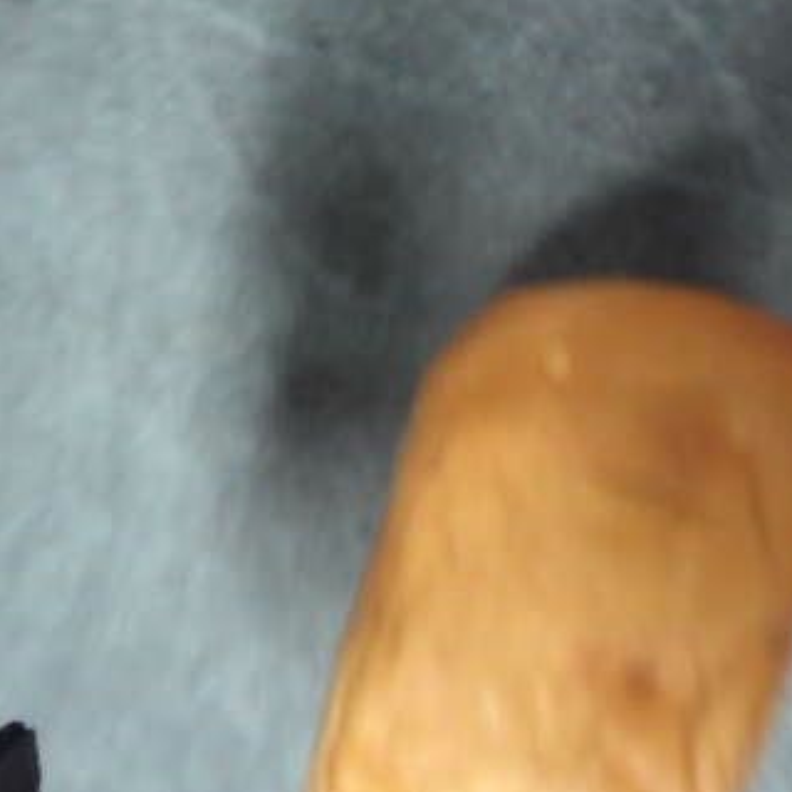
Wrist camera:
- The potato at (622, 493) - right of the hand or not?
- yes
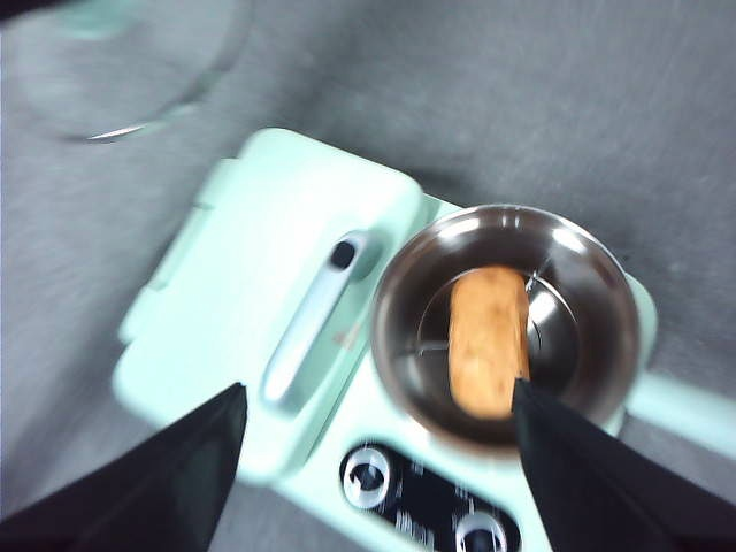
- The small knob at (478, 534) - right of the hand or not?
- yes
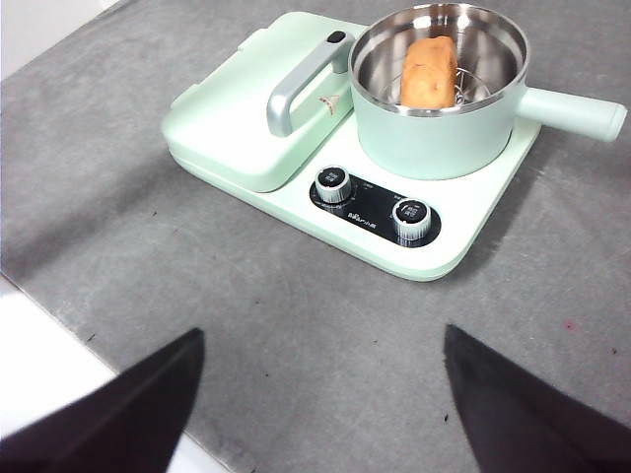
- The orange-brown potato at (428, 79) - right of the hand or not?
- yes
